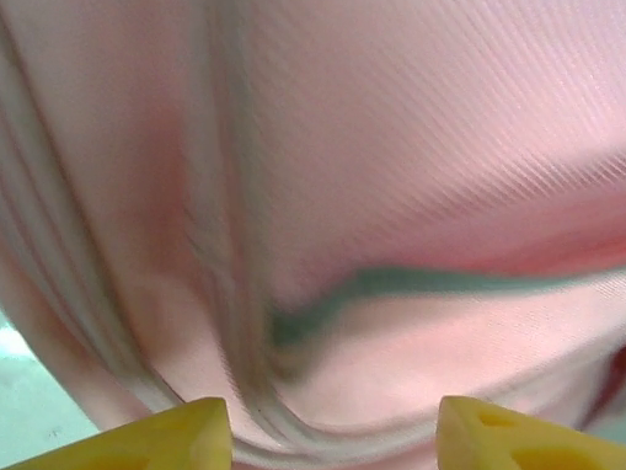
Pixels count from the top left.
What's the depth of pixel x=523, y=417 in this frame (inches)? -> about 3.1in
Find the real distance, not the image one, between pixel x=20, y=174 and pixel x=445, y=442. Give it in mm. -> about 97mm
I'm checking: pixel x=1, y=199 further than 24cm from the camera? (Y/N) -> N
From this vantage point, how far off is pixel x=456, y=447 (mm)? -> about 80mm
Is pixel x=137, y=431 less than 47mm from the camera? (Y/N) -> N
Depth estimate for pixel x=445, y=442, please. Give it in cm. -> about 8.7cm
